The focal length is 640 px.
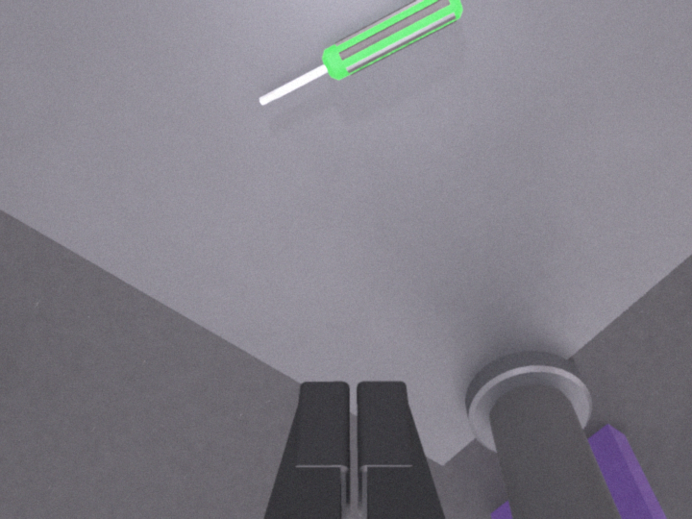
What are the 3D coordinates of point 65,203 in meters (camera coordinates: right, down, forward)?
(-0.181, -0.036, 0.410)

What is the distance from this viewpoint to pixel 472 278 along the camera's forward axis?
1.420ft

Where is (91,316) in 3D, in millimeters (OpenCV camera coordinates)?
(-613, 138, 1536)

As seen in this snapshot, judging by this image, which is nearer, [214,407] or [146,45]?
[146,45]

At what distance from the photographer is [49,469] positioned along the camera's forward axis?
1.796 meters

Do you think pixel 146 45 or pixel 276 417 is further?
pixel 276 417

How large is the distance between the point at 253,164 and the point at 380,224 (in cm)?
9.0

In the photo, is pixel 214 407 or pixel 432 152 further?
pixel 214 407

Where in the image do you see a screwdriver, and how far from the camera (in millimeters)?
(379, 40), 340 millimeters

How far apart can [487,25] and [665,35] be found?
3.90 inches

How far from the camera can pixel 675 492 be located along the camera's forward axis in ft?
5.905

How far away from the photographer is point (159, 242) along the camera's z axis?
0.423 metres

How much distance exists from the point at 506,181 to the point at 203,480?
1642mm

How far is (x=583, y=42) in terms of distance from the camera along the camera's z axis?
1.169 ft

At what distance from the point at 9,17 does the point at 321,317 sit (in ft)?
0.863

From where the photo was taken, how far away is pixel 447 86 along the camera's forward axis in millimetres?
369

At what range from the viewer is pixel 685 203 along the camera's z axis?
0.403 m

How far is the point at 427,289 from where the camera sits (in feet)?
1.437
